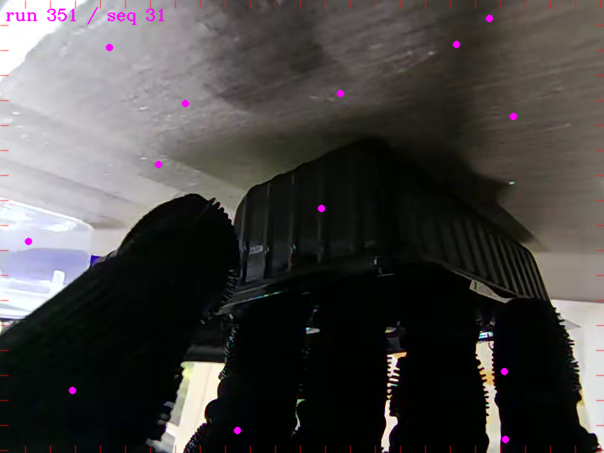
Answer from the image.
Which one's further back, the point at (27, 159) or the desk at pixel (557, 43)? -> The point at (27, 159)
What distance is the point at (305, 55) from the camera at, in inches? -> ~3.0 inches
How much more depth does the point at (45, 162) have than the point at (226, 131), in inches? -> ~2.6 inches
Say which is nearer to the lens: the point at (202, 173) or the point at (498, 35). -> The point at (498, 35)
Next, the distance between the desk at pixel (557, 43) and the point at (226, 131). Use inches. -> ~3.1 inches
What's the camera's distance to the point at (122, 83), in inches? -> ~4.0 inches
